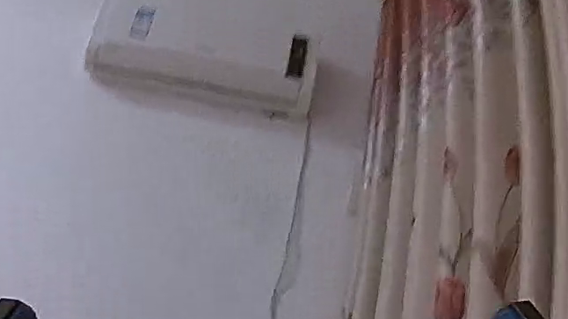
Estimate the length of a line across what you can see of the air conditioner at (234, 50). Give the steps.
Actual span ≈ 83.6 cm
Opposite edges: (95, 23), (315, 66)
Span in pixels = √((315 - 95)² + (66 - 23)²) = 224 px
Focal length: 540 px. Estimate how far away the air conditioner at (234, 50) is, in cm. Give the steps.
Depth = focal length · actual span / span in pixels = 540 · 83.6 / 224 = 201.5 cm
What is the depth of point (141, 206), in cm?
182.1
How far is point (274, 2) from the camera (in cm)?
224.9
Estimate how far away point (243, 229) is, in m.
1.835
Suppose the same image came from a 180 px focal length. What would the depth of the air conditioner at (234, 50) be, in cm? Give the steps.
Depth = focal length · actual span / span in pixels = 180 · 83.6 / 224 = 67.2 cm
